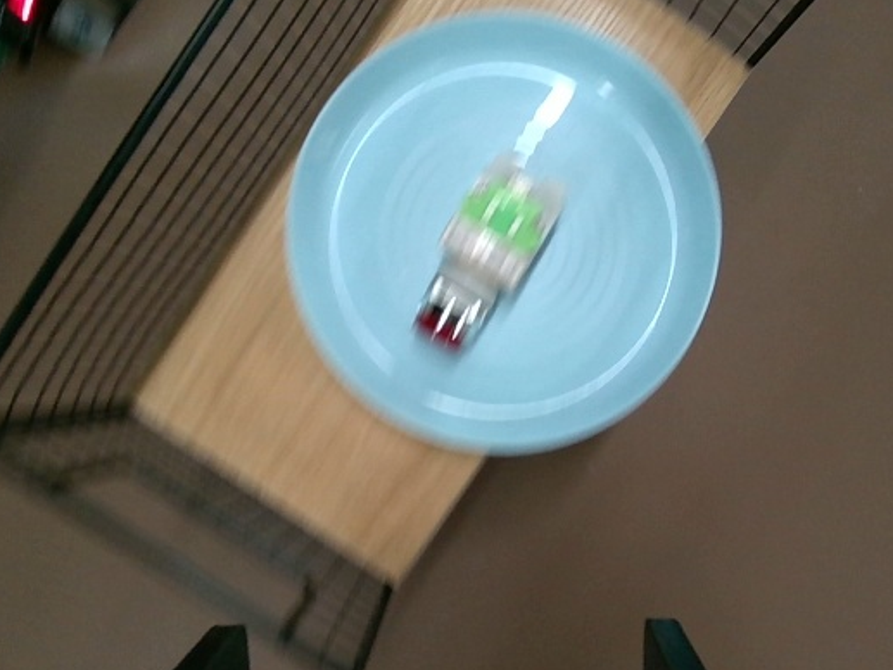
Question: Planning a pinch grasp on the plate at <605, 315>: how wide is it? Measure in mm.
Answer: roughly 184mm

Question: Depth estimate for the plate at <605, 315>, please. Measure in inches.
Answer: roughly 12.0in

